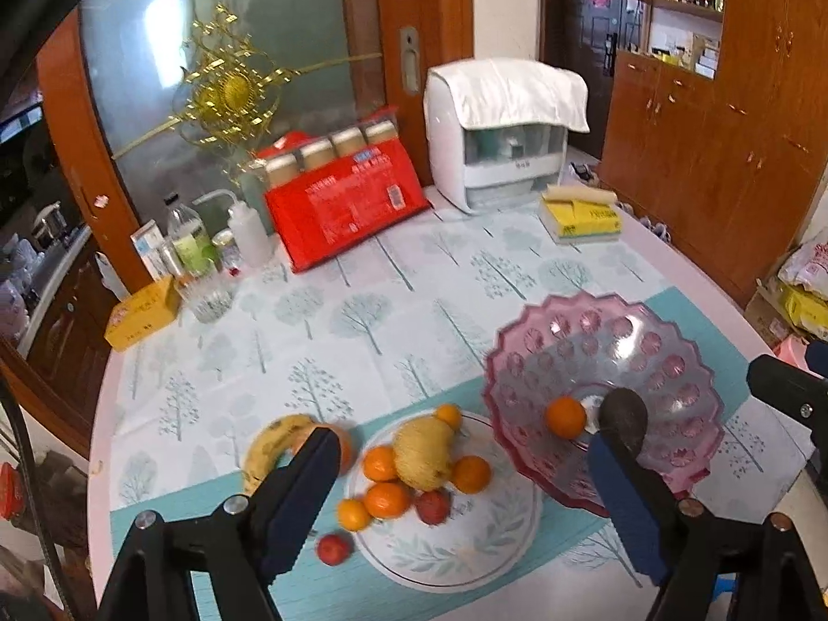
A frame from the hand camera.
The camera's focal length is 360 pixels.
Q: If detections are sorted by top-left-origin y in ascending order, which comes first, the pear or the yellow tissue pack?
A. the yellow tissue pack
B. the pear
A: A. the yellow tissue pack
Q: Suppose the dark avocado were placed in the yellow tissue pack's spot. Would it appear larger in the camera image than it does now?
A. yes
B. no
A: B. no
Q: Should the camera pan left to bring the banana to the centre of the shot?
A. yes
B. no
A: A. yes
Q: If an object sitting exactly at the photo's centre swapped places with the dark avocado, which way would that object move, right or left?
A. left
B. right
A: B. right
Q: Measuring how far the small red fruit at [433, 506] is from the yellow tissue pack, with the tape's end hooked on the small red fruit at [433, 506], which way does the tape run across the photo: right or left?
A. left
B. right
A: B. right
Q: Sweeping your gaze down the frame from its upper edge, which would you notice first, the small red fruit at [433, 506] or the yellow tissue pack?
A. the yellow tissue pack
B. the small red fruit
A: A. the yellow tissue pack
